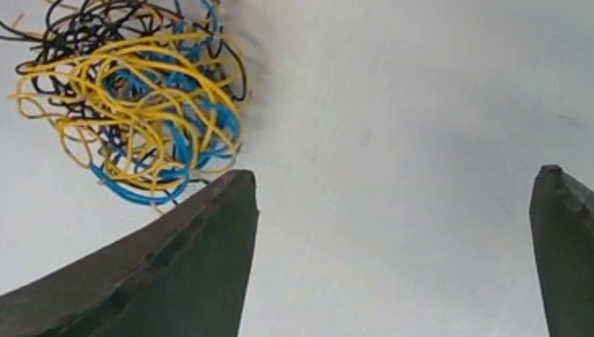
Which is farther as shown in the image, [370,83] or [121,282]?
[370,83]

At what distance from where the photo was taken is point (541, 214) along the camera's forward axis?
14.1 centimetres

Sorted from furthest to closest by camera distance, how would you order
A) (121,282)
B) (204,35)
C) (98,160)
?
(98,160) → (204,35) → (121,282)

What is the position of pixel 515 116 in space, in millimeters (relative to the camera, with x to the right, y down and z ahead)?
(87, -21, 270)

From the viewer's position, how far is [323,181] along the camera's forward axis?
30.7 centimetres

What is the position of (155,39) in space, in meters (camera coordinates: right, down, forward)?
(-0.054, -0.050, 0.278)

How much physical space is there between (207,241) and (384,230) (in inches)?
7.39

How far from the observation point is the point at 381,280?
11.75 inches

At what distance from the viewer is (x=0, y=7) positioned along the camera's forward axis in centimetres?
37.5

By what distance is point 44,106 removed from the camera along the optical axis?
0.368 metres

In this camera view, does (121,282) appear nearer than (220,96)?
Yes

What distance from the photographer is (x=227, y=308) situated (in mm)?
130

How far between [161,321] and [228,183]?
1.66 inches

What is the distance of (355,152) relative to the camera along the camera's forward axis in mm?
300

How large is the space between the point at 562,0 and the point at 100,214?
235mm

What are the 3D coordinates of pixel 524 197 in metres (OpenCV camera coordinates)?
(0.090, 0.012, 0.271)

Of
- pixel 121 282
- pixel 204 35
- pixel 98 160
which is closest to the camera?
pixel 121 282

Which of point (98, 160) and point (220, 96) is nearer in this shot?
point (220, 96)

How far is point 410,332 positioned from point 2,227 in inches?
8.51

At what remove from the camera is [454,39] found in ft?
0.915

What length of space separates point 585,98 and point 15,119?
276 millimetres

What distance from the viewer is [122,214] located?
350mm

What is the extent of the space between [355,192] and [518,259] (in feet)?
0.239
